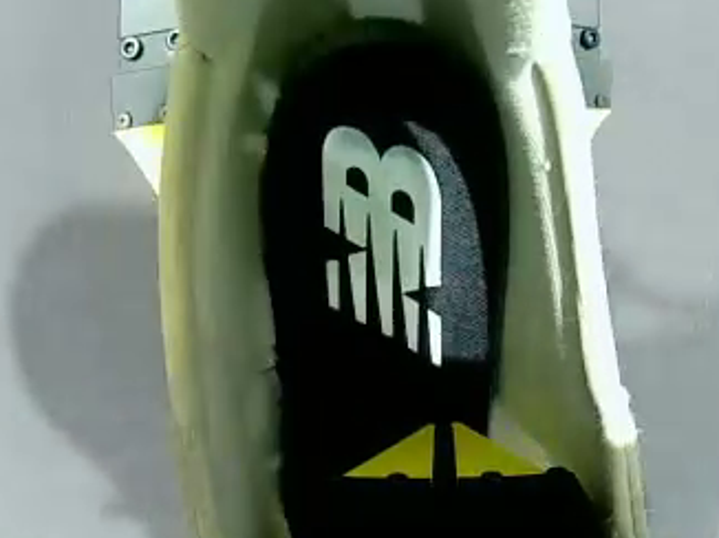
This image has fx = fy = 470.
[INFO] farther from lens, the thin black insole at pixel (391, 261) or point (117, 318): Point (117, 318).
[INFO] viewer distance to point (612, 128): 14.8 cm.
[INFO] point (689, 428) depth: 16.5 cm.
